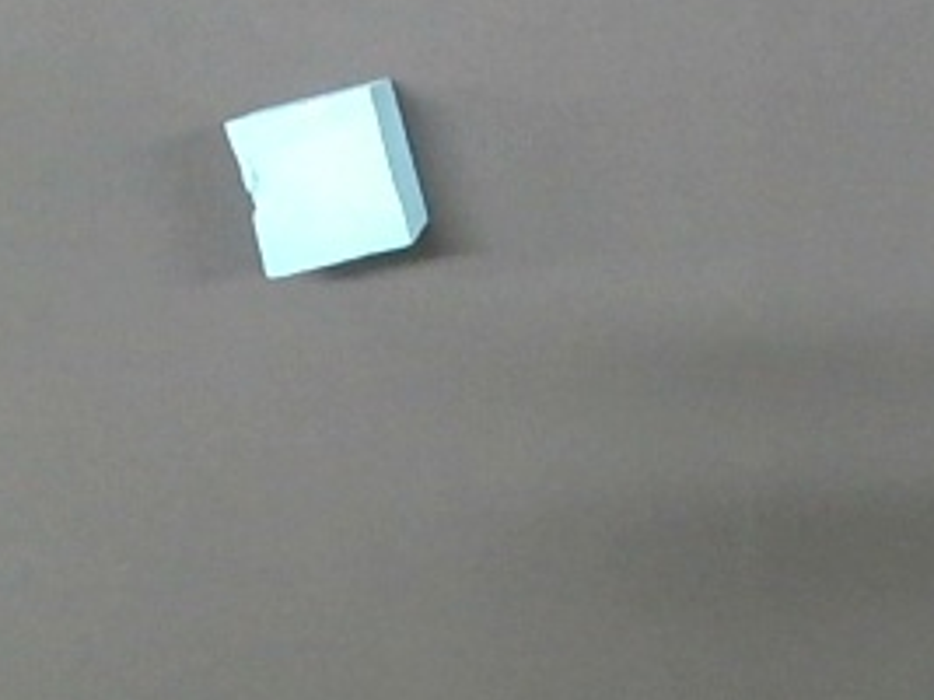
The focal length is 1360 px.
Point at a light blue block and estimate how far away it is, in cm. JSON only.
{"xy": [330, 166], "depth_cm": 52.0}
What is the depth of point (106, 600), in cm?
61.6
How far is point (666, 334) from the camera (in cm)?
59.2
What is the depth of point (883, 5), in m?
0.56
